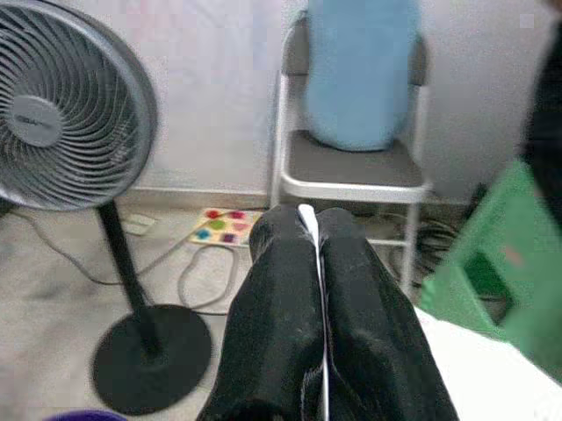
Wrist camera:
Q1. I need to know which is nearer the camera, the blue cushion at [362, 71] or the spot at [112, 236].
A1. spot at [112, 236]

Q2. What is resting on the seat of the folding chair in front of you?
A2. A light blue cushion

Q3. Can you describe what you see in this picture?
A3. Black gripper fingers point into a room with a standing fan on the left, a folding chair against a pale wall, cables on the floor and a plastic object on the right.

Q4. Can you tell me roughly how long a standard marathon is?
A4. A standard marathon is about 42.2 kilometres long.

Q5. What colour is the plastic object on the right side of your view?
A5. Green

Q6. The blue cushion at [362, 71] and the folding chair at [351, 171]: distance, in m? Just the number.
A6. 0.266

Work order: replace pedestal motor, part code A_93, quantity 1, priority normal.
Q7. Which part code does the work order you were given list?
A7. The work order lists part code A_93.

